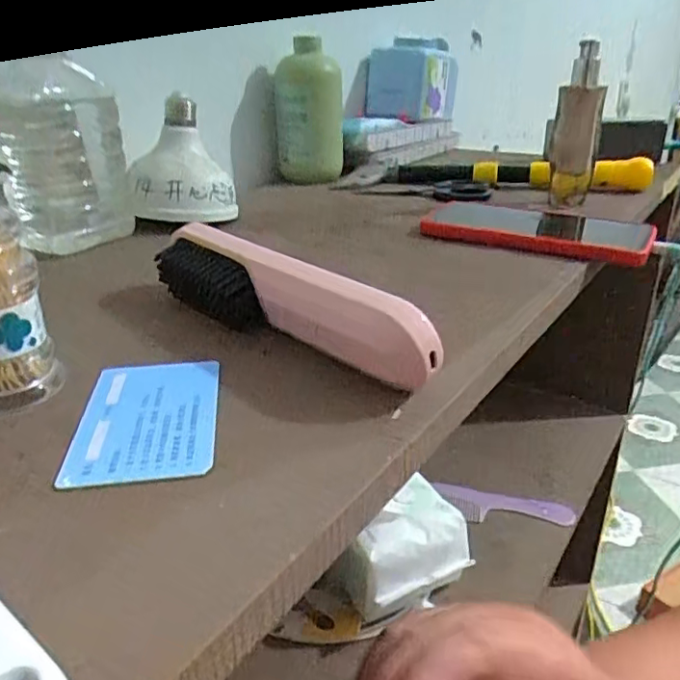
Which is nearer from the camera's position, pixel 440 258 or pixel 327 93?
pixel 440 258

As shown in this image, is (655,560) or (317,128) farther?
(655,560)

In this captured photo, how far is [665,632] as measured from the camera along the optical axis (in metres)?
0.291

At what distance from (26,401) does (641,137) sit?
2.369ft

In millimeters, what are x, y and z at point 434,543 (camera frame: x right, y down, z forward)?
(86, 185, 544)

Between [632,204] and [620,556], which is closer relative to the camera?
[632,204]

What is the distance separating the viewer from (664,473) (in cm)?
207.4

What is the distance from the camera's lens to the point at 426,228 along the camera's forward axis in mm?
476

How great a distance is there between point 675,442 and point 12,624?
2.445 m

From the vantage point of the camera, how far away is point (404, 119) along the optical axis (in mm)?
767

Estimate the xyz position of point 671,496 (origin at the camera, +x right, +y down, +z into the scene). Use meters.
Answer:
(1.122, 0.529, 2.023)

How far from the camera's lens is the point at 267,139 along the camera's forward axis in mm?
662

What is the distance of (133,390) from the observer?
264 millimetres

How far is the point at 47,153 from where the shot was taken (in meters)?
0.436

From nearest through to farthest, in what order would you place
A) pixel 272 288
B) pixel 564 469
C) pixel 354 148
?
pixel 272 288 → pixel 354 148 → pixel 564 469

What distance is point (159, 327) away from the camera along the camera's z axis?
12.92 inches

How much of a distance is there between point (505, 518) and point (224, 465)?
532 mm

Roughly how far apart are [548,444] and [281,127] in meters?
0.536

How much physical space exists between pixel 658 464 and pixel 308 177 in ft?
6.292

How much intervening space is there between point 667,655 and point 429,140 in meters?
0.709

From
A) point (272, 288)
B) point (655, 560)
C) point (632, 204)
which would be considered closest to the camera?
point (272, 288)

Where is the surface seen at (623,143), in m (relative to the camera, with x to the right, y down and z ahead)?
(0.330, -0.228, 0.695)

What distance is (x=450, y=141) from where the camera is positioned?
0.852 meters
